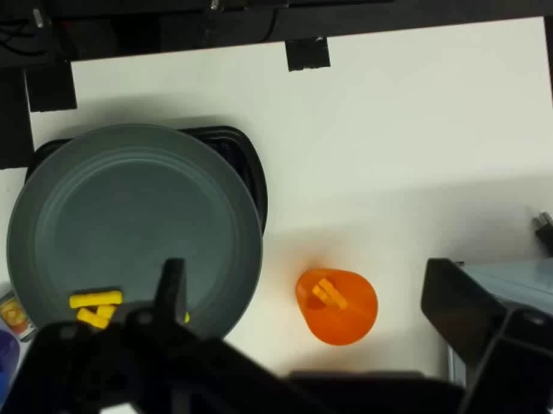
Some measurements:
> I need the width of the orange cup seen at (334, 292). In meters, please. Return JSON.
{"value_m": 0.077}
